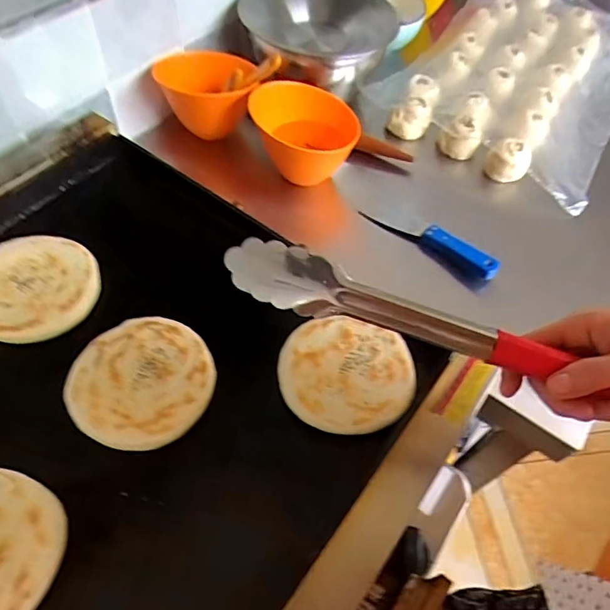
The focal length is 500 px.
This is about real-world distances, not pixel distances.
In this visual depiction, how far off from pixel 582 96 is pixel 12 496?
122.3cm

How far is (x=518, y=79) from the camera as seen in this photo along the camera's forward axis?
1.02m

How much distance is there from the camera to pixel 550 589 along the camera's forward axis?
290mm

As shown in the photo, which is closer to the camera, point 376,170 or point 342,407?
point 342,407

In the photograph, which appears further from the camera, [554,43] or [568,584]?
[554,43]

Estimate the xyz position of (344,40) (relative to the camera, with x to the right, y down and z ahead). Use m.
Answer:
(0.071, -0.480, 0.909)

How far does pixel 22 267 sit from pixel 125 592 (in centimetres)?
32.4

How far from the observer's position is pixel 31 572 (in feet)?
1.20

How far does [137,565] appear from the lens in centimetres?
40.0

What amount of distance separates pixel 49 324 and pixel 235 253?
0.27 meters

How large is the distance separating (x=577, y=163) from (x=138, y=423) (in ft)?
2.99

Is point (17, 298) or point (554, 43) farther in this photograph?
point (554, 43)

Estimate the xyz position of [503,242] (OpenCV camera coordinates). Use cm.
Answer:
(39.3, -12.4, 99.5)

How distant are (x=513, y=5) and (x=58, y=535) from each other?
1644 millimetres

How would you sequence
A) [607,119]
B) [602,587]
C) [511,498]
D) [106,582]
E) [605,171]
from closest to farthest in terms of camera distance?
[602,587] < [106,582] < [605,171] < [607,119] < [511,498]

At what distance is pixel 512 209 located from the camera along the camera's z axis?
0.94m

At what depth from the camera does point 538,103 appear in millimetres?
967

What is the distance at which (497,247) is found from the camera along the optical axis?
3.288 feet

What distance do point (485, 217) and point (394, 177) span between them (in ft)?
0.70

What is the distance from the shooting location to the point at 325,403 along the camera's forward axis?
1.492 ft

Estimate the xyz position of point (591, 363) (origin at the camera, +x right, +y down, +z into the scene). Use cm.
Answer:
(18.5, 3.8, 32.4)

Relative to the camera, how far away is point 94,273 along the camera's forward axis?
52.3cm

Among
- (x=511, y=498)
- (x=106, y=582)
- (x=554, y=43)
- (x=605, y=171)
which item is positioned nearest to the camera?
(x=106, y=582)
